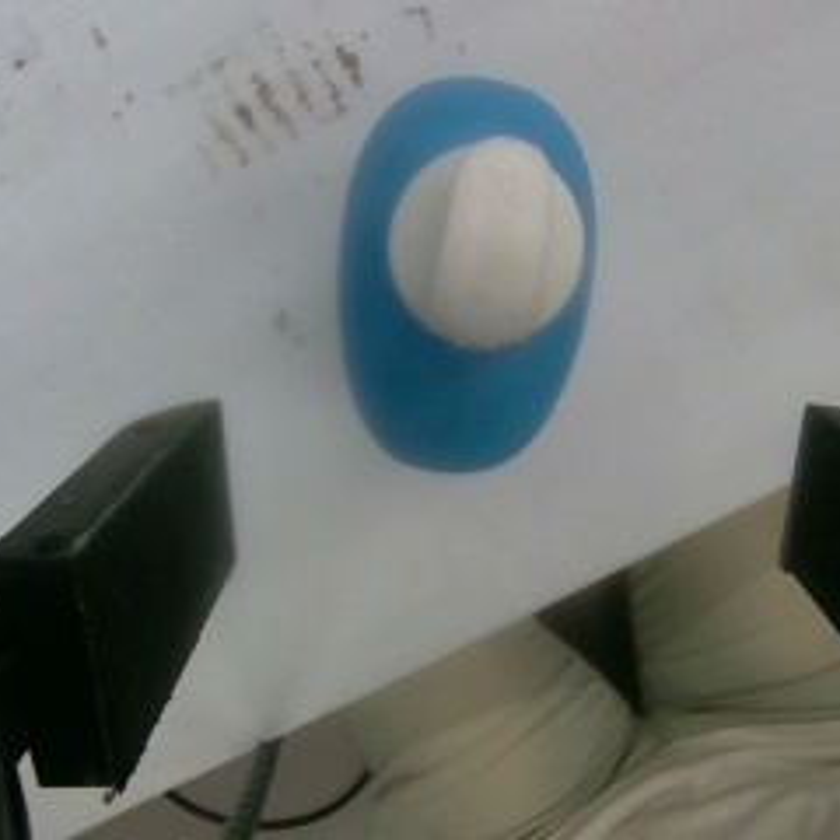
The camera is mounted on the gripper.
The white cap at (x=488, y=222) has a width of 3.2cm.
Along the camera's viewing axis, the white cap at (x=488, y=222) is 12.0cm out.
